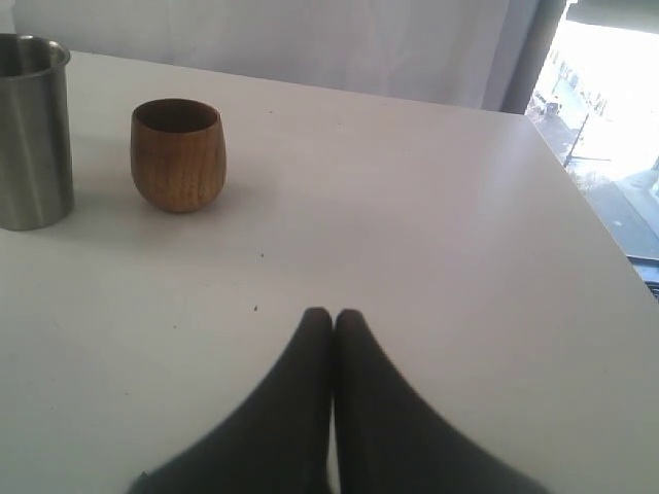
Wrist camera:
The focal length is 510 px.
Suppose a calibration error shifted a marker from the steel tumbler located at (35, 146) to the wooden cup located at (177, 136). In which direction is the shift, right or left?
Right.

Once the photo is flipped left to right, which side of the frame holds the wooden cup located at (177, 136), left or right?
Right.

Which side edge of the image, right or left, would the steel tumbler located at (35, 146) reach if pushed sideways along the longest route out?
Right.

